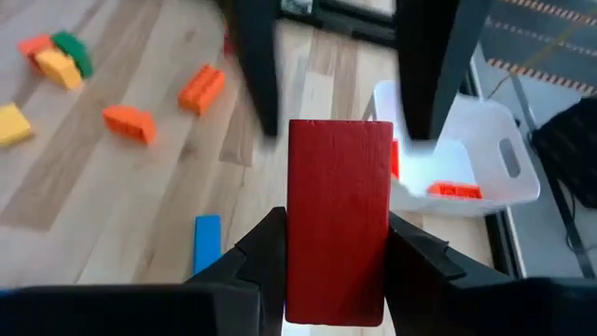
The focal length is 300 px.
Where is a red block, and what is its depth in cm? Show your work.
Pixel: (338, 219)
Opposite edges: (287, 221), (388, 224)
Size in pixels = √((388 − 287)² + (224 − 221)²) = 101 px
Real size ≈ 3.0 cm
Distance from the camera = focal length × real size / size in pixels = 300 × 3.0 / 101 = 8.9 cm
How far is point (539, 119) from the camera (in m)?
1.99
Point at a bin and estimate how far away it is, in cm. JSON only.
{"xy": [467, 168], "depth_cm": 44.0}
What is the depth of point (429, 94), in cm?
9.7
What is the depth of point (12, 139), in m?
0.30
